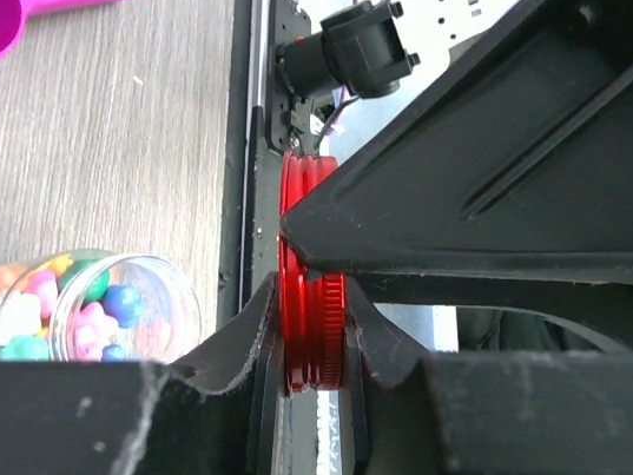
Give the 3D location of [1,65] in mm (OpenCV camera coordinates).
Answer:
(-188, -103, 272)

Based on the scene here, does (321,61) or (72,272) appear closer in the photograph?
(72,272)

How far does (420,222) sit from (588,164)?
0.121ft

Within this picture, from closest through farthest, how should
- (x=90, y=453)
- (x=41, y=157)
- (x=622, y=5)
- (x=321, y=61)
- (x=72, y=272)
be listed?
(x=90, y=453), (x=622, y=5), (x=72, y=272), (x=41, y=157), (x=321, y=61)

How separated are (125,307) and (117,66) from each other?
0.20 meters

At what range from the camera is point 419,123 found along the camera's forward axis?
0.10 m

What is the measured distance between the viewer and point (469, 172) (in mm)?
97

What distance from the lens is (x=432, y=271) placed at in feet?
0.31

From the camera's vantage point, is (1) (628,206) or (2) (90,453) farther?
(1) (628,206)

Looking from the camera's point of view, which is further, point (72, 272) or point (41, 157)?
point (41, 157)

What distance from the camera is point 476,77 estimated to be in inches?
3.78

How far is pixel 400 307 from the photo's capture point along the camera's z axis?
0.69 metres

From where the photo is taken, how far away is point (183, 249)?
371mm

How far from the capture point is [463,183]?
97 millimetres

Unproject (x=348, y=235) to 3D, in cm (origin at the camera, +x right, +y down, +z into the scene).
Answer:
(0.7, -0.1, 9.8)

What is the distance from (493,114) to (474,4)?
35.1 cm

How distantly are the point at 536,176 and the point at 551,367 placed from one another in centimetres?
7.1

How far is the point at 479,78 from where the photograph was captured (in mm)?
97

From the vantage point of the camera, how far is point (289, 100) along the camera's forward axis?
1.662 feet

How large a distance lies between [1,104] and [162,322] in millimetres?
167

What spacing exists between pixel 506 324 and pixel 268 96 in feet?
2.90

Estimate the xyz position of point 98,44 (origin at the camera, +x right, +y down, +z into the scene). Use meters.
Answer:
(-0.157, -0.139, 0.328)

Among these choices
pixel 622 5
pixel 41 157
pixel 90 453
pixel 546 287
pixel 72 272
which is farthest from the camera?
pixel 41 157
